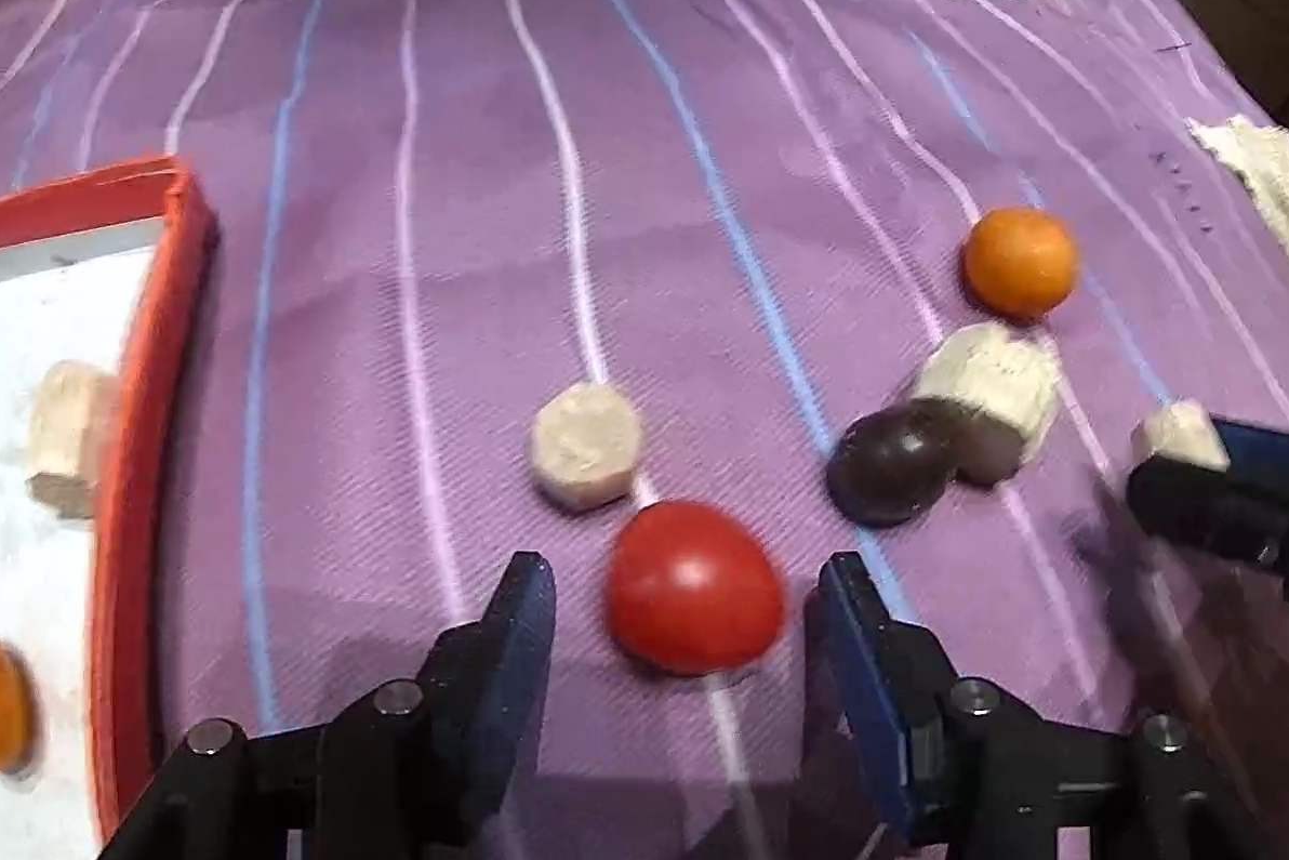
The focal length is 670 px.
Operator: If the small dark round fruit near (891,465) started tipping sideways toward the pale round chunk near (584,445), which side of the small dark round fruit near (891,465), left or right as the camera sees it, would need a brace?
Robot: Left
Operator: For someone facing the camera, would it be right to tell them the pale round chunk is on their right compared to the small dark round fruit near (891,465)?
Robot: Yes
